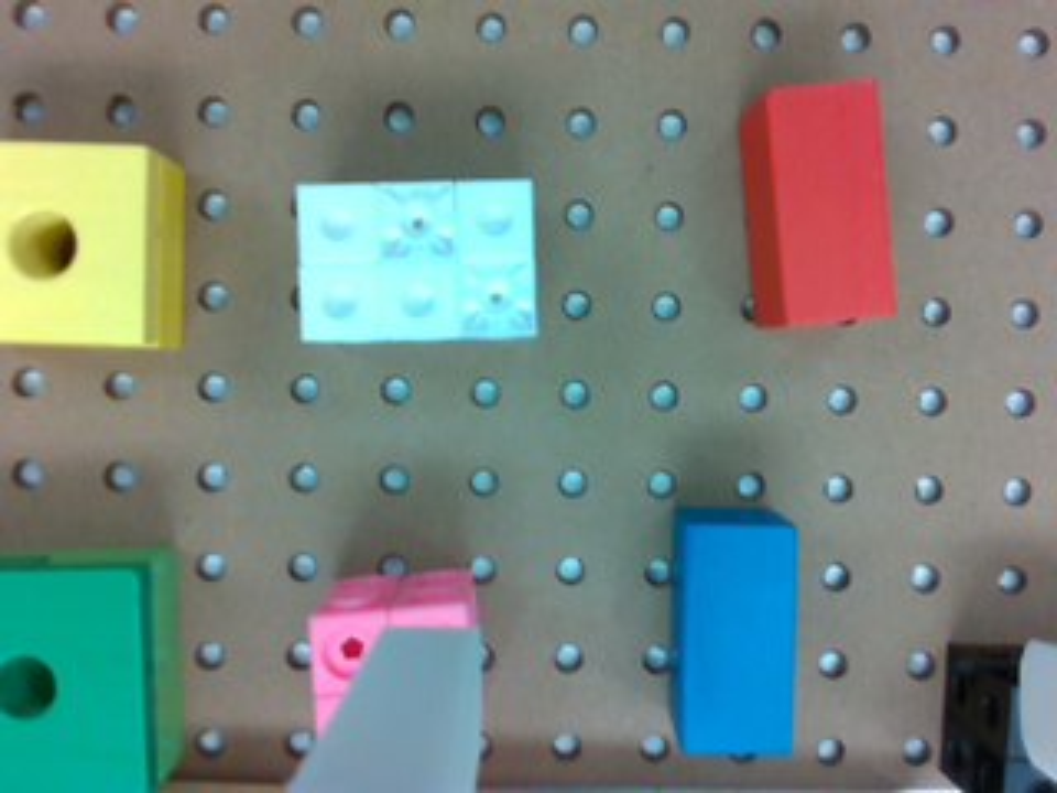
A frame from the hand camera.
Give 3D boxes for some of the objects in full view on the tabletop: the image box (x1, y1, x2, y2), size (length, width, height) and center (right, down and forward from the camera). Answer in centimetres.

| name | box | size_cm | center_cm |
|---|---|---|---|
| pink block | [310, 575, 400, 694] | [2.2, 1.8, 3.9] | [-4.3, 5.9, 26.2] |
| red block | [740, 79, 895, 327] | [5.8, 3.1, 3.0] | [7.3, -4.8, 26.4] |
| pink block | [390, 568, 479, 628] | [2.1, 0.9, 3.8] | [-2.3, 5.1, 26.2] |

